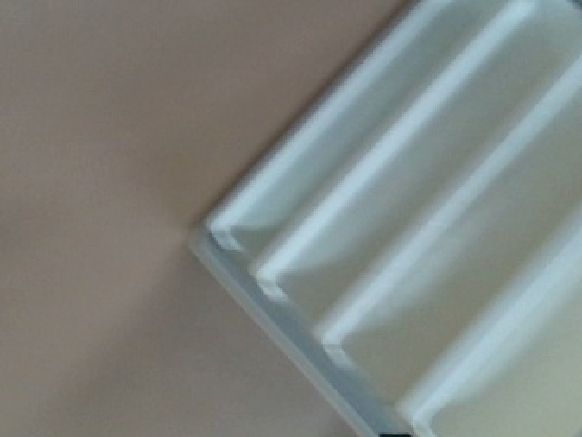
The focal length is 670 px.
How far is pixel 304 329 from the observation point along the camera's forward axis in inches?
15.00

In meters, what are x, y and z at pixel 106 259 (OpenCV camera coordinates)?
(-0.124, 0.028, 0.438)

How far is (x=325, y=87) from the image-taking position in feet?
1.562

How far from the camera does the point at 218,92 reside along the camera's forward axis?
43.2 centimetres

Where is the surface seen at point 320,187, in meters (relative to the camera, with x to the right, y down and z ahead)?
(0.020, -0.022, 0.475)

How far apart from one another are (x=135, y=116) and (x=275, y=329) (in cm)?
15.5

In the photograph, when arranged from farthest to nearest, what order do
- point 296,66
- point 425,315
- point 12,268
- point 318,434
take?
point 318,434, point 296,66, point 12,268, point 425,315

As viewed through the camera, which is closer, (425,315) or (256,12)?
(425,315)

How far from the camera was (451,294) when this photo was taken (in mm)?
358

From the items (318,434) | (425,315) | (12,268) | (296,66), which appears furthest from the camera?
(318,434)

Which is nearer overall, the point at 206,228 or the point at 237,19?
the point at 237,19

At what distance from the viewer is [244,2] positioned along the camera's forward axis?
41.5 cm

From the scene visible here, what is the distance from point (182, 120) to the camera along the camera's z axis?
0.425 meters

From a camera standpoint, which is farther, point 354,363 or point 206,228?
point 206,228

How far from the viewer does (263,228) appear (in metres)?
0.469

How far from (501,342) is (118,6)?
10.65 inches

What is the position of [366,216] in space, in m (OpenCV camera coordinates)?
(0.047, -0.001, 0.427)

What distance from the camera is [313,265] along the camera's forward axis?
42.2 cm

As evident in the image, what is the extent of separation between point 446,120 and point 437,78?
0.028 m

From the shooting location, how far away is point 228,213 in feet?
1.504

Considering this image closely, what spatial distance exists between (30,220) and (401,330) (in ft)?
0.747

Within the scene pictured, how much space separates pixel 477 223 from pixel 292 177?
0.144 m

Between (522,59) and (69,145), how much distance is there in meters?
0.290
